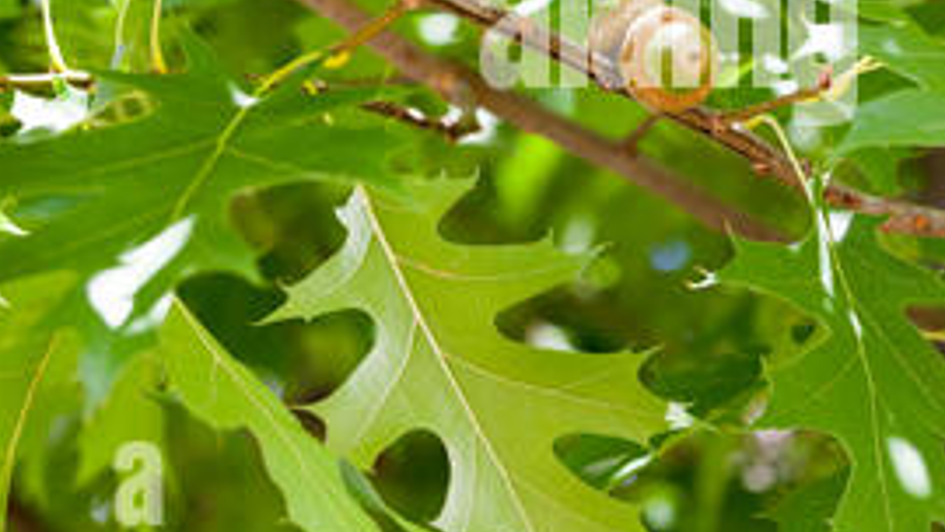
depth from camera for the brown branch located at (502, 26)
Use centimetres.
48.7 cm.
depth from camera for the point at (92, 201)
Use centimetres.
44.7 cm.
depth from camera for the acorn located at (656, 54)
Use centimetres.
49.4 cm.
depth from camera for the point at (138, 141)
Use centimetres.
46.4 cm.
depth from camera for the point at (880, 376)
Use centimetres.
49.8 cm.
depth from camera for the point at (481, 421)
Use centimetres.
52.4 cm.
